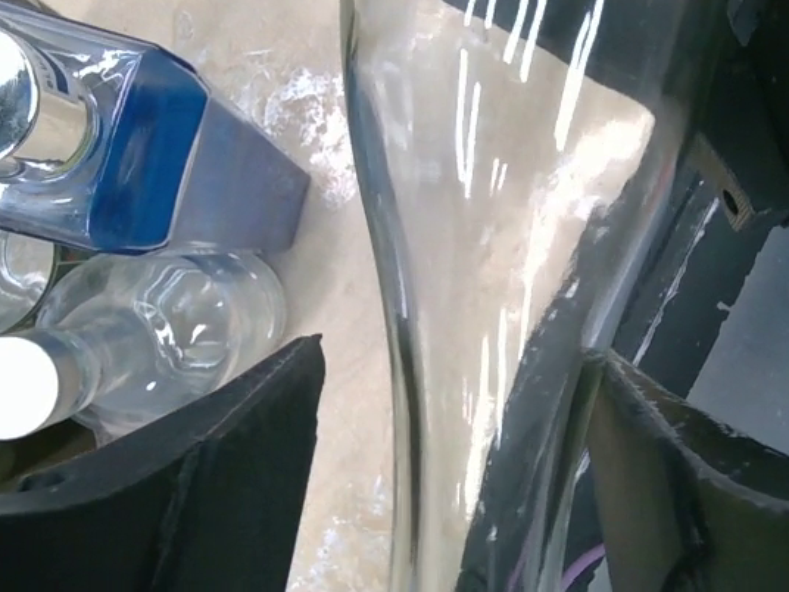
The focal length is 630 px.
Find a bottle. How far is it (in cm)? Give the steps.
Position in the image: (72, 143)
Edge pixels: (55, 240), (112, 32)
Size in pixels = √((112 − 55)² + (240 − 32)²) = 216 px
Real size ≈ 5.7 cm
Depth = focal length × real size ÷ size in pixels = 630 × 5.7 ÷ 216 = 16.6 cm
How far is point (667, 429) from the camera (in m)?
0.090
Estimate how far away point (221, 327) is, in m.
0.307
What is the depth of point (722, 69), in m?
0.174
